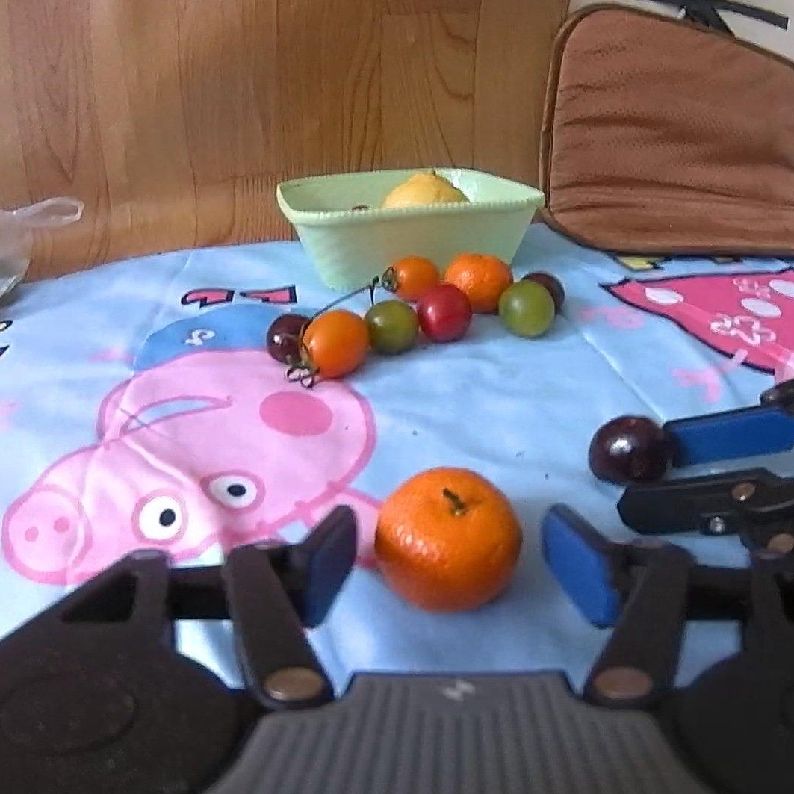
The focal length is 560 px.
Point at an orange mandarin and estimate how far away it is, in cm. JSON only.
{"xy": [448, 535], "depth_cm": 13.5}
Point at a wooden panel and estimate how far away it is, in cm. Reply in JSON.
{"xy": [206, 31], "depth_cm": 36.8}
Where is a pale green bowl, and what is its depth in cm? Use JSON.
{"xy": [415, 237], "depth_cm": 33.1}
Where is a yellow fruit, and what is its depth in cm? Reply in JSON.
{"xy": [423, 190], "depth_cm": 35.6}
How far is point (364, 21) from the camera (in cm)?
40.0
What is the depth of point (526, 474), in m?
0.200
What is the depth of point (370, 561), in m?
0.165
